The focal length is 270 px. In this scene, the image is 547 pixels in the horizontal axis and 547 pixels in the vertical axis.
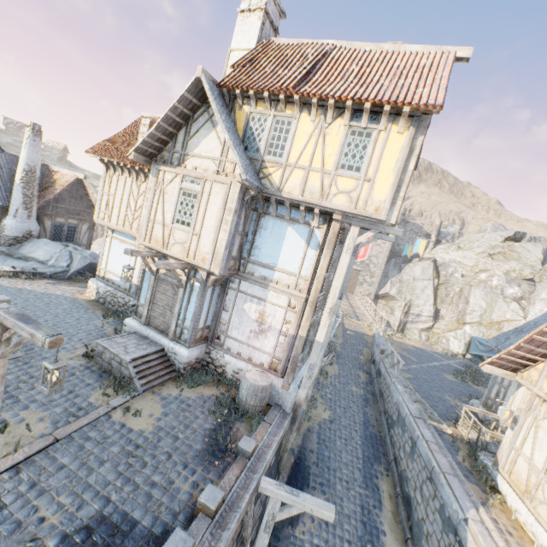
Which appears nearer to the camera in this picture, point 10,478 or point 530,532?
point 10,478

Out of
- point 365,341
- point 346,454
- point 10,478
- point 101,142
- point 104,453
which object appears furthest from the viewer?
point 365,341

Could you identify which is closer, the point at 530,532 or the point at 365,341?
the point at 530,532

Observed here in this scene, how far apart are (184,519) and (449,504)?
730 cm

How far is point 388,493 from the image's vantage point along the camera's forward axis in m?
10.6

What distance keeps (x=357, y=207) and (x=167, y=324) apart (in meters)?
7.78

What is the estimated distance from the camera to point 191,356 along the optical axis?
9797 mm

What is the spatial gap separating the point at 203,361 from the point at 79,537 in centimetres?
603

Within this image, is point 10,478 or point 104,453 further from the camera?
point 104,453

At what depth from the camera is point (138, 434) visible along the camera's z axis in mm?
6914

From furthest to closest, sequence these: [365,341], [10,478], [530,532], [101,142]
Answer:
[365,341] → [101,142] → [530,532] → [10,478]

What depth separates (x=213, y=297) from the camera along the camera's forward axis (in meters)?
10.2

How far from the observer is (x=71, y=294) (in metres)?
14.0

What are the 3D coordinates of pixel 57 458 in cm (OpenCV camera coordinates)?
(-456, 391, 578)

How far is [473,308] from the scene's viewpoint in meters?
33.7

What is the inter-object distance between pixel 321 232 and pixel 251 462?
22.5ft

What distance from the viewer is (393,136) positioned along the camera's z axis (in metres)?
7.66

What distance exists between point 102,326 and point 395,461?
13.7 m

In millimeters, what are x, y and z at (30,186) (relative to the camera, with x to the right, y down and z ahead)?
(-14419, -5144, 16219)

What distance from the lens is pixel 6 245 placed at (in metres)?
16.1

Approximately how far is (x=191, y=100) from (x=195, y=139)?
1178mm

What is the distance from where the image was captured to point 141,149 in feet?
32.3

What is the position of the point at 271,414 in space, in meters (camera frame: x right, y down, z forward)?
(-0.07, 4.57, 8.88)
